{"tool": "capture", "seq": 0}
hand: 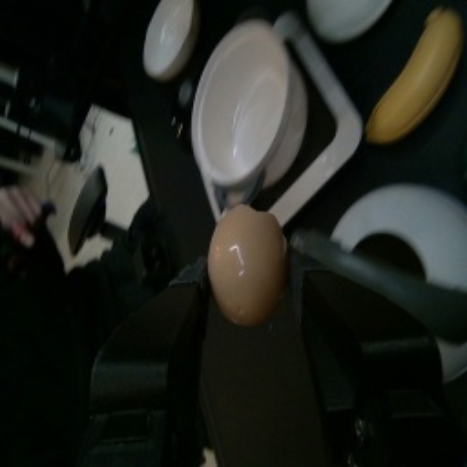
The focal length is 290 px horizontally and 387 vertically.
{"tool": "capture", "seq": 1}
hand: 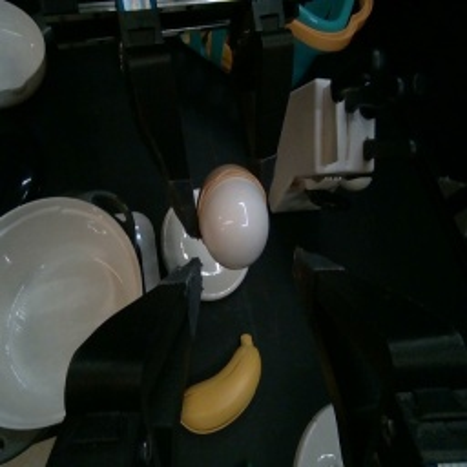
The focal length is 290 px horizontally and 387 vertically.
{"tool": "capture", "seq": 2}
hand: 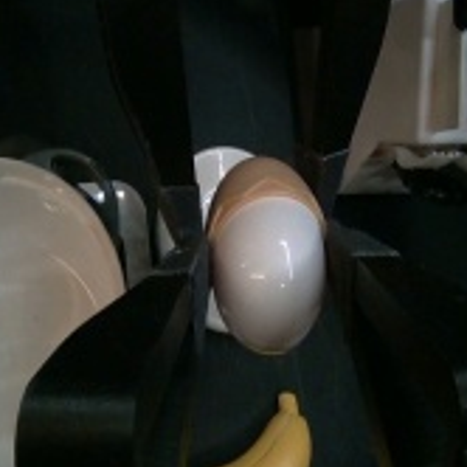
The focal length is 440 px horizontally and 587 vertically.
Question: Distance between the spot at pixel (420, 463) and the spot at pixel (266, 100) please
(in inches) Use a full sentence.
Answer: The 3D distance between the spot at pixel (420, 463) and the spot at pixel (266, 100) comes to 11.6 inches.

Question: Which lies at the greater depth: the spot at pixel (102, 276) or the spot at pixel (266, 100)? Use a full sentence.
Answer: Between the spot at pixel (102, 276) and the spot at pixel (266, 100), the object deeper in the scene is the spot at pixel (266, 100).

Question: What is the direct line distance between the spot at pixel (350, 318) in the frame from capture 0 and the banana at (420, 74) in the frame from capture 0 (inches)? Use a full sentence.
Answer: Going straight from the spot at pixel (350, 318) in the frame from capture 0 to the banana at (420, 74) in the frame from capture 0 covers 8.7 inches.

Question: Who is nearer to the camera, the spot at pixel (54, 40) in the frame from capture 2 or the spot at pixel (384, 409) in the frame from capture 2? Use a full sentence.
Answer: Between the spot at pixel (384, 409) in the frame from capture 2 and the spot at pixel (54, 40) in the frame from capture 2, the nearer to the camera turns out to be the spot at pixel (384, 409) in the frame from capture 2.

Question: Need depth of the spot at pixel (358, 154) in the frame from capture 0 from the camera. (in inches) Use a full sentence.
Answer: The estimated depth of the spot at pixel (358, 154) in the frame from capture 0 from the camera is 11.5 inches.

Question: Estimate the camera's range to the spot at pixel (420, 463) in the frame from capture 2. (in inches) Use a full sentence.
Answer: The spot at pixel (420, 463) in the frame from capture 2 appears at a camera distance of 4.1 inches.

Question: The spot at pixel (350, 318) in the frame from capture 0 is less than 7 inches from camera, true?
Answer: yes

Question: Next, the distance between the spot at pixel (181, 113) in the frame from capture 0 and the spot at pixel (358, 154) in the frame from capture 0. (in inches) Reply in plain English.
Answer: Straight-line distance, the spot at pixel (181, 113) in the frame from capture 0 to the spot at pixel (358, 154) in the frame from capture 0: 12.4 inches.

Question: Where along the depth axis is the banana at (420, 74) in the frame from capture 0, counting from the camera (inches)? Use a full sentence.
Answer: Looking through the camera, the banana at (420, 74) in the frame from capture 0 is about 9.0 inches away.

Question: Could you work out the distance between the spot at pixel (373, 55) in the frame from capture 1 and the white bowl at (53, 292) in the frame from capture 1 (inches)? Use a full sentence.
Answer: The spot at pixel (373, 55) in the frame from capture 1 and the white bowl at (53, 292) in the frame from capture 1 are 11.2 inches apart.

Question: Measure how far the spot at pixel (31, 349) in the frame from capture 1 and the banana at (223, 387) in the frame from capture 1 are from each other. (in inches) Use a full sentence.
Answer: The segment joining the spot at pixel (31, 349) in the frame from capture 1 and the banana at (223, 387) in the frame from capture 1 has a length of 6.2 inches.

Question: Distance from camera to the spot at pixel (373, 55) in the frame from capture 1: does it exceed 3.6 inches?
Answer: yes

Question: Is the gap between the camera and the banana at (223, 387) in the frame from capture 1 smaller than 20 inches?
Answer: yes

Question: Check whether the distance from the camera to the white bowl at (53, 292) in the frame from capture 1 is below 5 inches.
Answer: no

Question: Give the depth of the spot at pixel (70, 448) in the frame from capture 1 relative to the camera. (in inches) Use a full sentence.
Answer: The range from the camera to the spot at pixel (70, 448) in the frame from capture 1 is 2.6 inches.

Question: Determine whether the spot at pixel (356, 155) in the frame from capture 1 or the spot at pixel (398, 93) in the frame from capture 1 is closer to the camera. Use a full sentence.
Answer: Checking the spot at pixel (356, 155) in the frame from capture 1 against the spot at pixel (398, 93) in the frame from capture 1, the one with less depth is the spot at pixel (398, 93) in the frame from capture 1.

